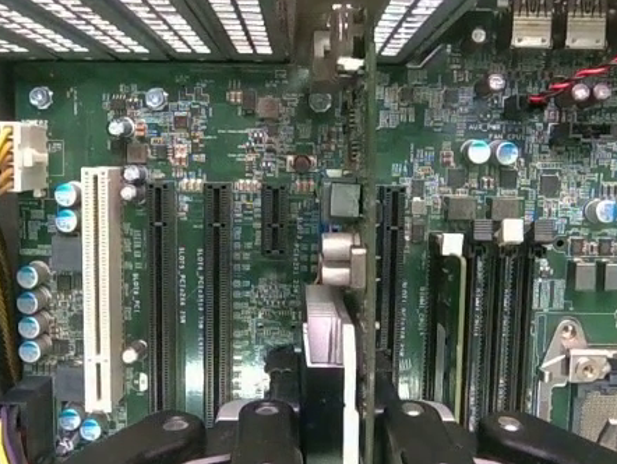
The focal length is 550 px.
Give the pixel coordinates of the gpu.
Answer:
(330, 327)

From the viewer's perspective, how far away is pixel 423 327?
0.668ft

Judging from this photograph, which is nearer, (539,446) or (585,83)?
(539,446)

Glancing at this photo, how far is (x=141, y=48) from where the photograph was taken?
6.75 inches

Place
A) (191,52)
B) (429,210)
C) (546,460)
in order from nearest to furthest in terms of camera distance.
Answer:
(546,460) → (191,52) → (429,210)

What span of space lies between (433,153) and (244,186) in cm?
6.8

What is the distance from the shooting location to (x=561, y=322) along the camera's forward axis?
0.203 m

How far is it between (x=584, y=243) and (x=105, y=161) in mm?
175

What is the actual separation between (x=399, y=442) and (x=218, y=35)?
0.118 meters

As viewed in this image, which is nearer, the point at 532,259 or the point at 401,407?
the point at 401,407

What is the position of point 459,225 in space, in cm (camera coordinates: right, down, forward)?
(5.4, -0.2, 19.9)

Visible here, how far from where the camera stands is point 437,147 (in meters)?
0.196

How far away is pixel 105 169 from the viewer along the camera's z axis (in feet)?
0.597

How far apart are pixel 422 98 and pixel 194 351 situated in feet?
0.403

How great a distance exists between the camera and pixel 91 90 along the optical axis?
0.630 ft

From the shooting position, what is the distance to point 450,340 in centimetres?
19.7

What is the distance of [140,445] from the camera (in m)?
0.096

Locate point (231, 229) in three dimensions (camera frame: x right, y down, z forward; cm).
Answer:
(-2.8, -0.1, 19.7)
